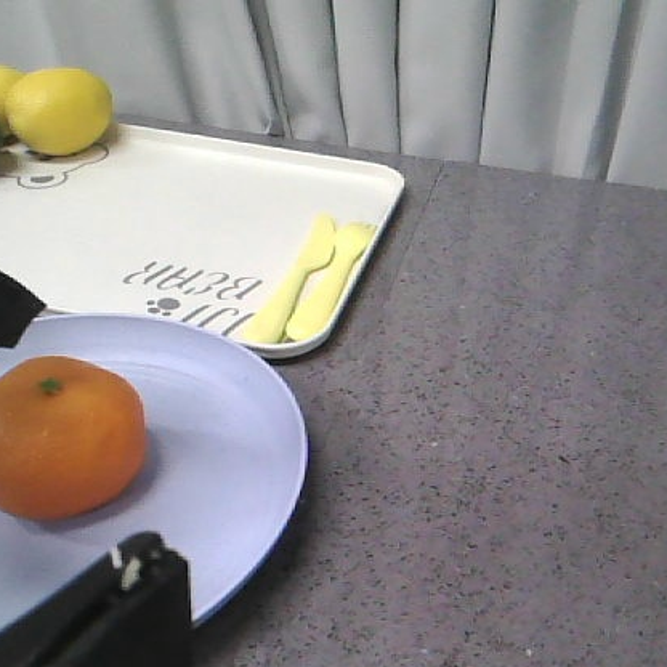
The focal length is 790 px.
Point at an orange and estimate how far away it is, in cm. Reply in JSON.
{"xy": [53, 433], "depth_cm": 32.1}
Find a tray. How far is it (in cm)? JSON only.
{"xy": [161, 223], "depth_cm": 57.1}
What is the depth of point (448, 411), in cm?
43.4
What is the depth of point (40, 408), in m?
0.326
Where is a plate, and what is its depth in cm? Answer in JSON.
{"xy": [218, 488], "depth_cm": 37.3}
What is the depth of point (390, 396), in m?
0.441
